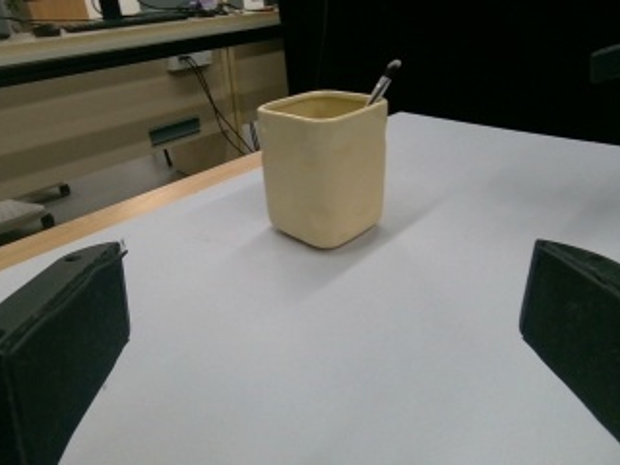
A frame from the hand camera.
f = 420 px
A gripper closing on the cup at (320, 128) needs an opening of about 10 cm.
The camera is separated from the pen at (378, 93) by 33 cm.
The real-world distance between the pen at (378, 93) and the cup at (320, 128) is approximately 7 cm.
